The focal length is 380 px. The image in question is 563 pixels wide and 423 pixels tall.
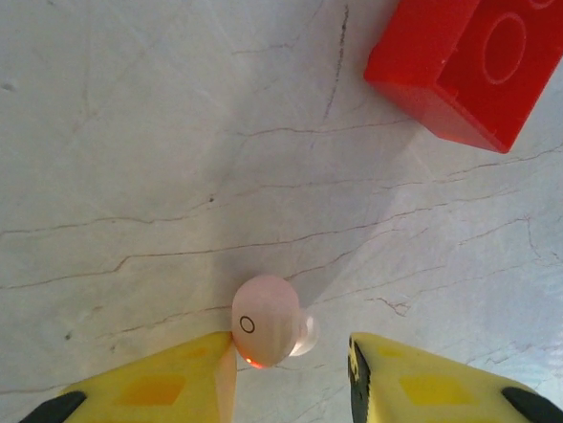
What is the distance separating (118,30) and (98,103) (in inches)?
0.49

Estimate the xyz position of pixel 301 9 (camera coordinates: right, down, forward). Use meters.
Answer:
(0.004, -0.040, 0.074)

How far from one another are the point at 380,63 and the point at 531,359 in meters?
0.20

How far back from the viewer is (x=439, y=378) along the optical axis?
69mm

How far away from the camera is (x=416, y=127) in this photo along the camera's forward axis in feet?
0.33

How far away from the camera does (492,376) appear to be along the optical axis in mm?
67

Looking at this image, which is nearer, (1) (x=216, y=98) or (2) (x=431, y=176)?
(1) (x=216, y=98)

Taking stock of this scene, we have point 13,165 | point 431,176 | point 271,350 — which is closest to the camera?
point 13,165

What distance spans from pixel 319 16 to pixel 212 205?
0.146 feet

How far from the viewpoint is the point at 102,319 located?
77 millimetres

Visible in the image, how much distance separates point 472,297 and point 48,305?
0.458ft

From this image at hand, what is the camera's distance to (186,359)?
76 millimetres

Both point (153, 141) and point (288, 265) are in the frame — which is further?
point (288, 265)

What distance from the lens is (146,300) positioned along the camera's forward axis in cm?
8.0

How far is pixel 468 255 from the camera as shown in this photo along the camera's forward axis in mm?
132

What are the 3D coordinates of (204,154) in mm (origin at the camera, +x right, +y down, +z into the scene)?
(-15, -11, 75)

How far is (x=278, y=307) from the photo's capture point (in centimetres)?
8.4

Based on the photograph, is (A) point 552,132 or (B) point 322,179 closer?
(B) point 322,179

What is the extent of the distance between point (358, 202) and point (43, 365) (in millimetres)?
79

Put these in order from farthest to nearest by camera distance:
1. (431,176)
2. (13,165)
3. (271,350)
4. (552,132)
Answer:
(552,132), (431,176), (271,350), (13,165)

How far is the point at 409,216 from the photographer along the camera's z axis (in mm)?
110

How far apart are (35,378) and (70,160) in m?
0.04

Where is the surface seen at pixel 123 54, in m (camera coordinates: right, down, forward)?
(-0.026, -0.026, 0.062)
